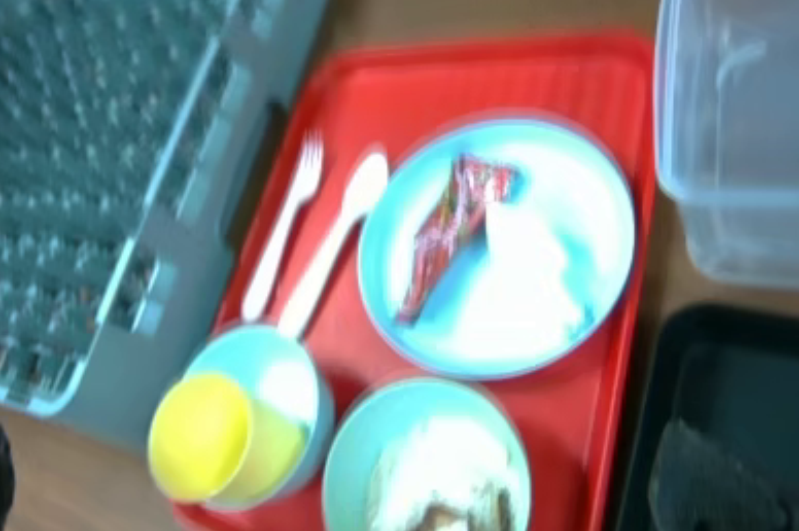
<question>Is the blue plate at (528, 291)'s width under 9.5 cm?
(A) Yes
(B) No</question>
<answer>B</answer>
